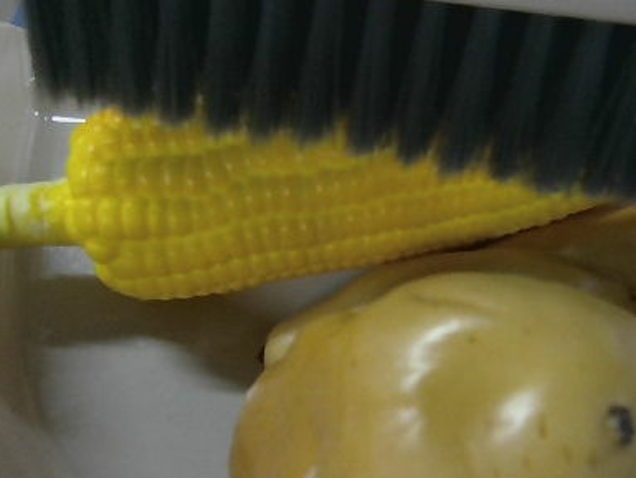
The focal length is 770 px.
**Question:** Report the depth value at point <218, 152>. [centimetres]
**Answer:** 15.8

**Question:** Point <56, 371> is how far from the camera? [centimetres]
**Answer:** 19.8

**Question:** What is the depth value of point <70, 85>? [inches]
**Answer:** 5.2

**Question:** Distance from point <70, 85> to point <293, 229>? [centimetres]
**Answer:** 5.3

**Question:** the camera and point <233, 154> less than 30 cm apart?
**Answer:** yes

